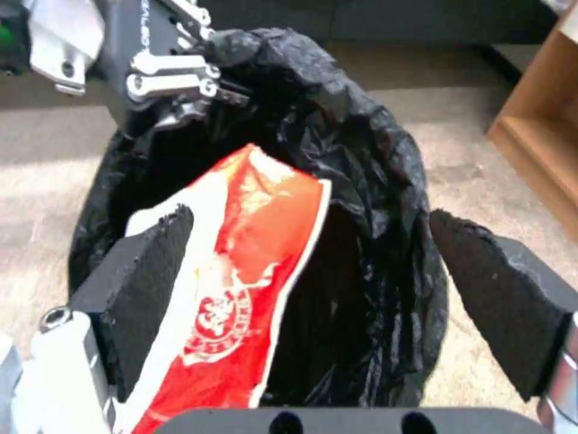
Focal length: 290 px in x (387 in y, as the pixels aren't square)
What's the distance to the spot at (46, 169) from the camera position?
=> About 0.592 metres
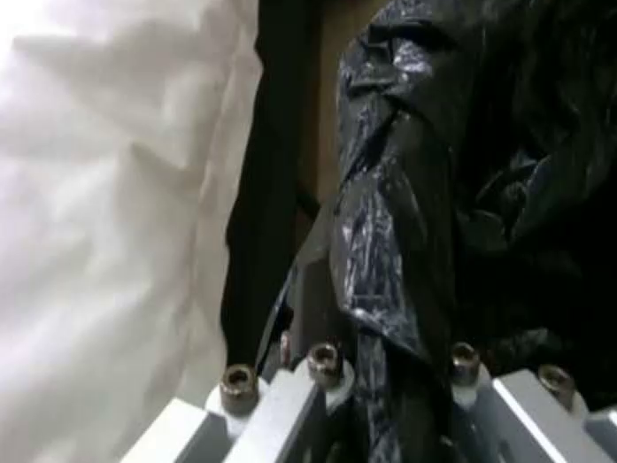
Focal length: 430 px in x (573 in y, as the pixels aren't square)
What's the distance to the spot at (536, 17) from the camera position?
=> About 0.140 metres
